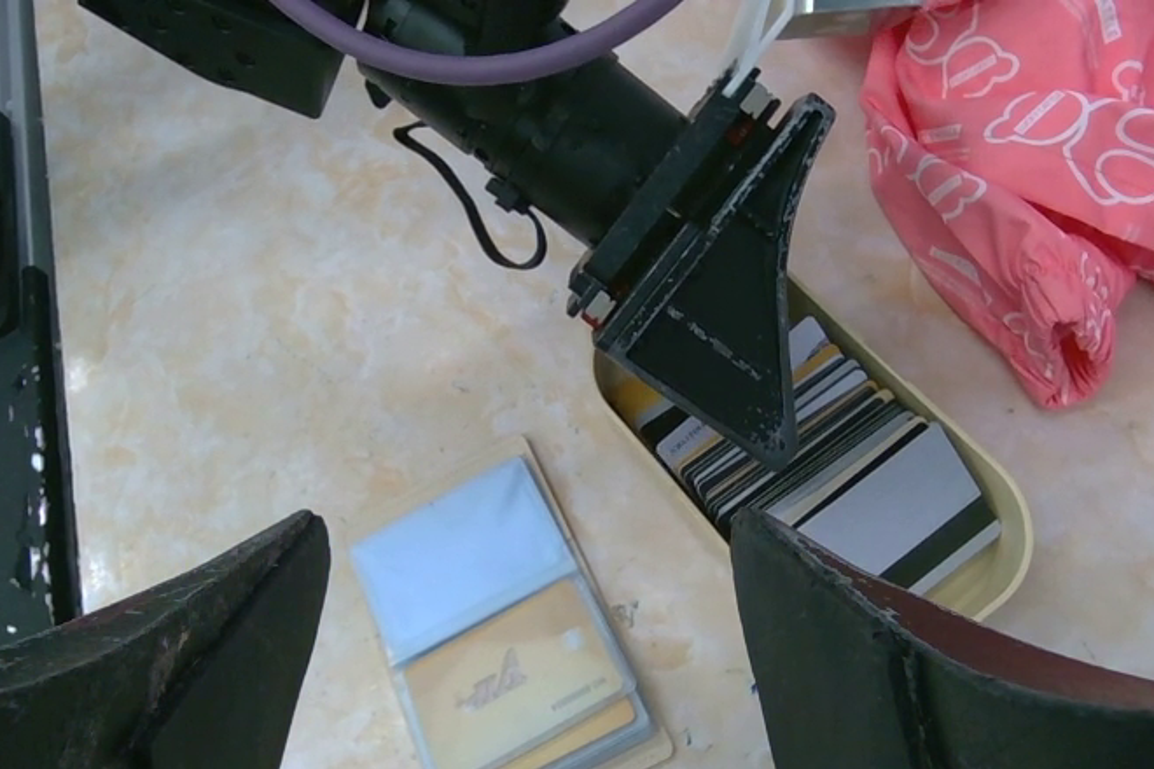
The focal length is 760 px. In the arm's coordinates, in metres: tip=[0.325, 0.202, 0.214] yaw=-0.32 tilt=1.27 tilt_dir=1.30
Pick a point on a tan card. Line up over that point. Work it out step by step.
Tan card: at (504, 685)
Spot straight below the gripper: (616, 641)
Error right in the picture ≈ -0.047 m
Error up in the picture ≈ -0.017 m
Picture right, in the arm's axes = (cos(yaw), sin(yaw)) = (cos(-0.32), sin(-0.32)) = (0.949, -0.315)
Picture up, in the arm's axes = (-sin(yaw), cos(yaw)) = (0.315, 0.949)
Move = error right × picture right + error up × picture up = -0.047 × (0.949, -0.315) + (-0.017) × (0.315, 0.949) = (-0.050, -0.001) m
New position = tip + move = (0.325, 0.202) + (-0.050, -0.001) = (0.275, 0.201) m
Length of the move = √((-0.050)² + (-0.001)²) = 0.050 m
Lined up before the move (within 0.02 m)? 0.050 ≥ 0.02, so no
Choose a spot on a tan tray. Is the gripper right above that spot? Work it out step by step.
Tan tray: at (983, 581)
Spot straight below the gripper: (616, 641)
Error right in the picture ≈ 0.146 m
Error up in the picture ≈ 0.018 m
Picture right, in the arm's axes = (cos(yaw), sin(yaw)) = (cos(-0.32), sin(-0.32)) = (0.949, -0.315)
Picture up, in the arm's axes = (-sin(yaw), cos(yaw)) = (0.315, 0.949)
Move = error right × picture right + error up × picture up = 0.146 × (0.949, -0.315) + 0.018 × (0.315, 0.949) = (0.144, -0.029) m
New position = tip + move = (0.325, 0.202) + (0.144, -0.029) = (0.469, 0.173) m
Length of the move = √(0.144² + (-0.029)²) = 0.147 m
Lined up (within 0.02 m)? 0.147 ≥ 0.02, so no
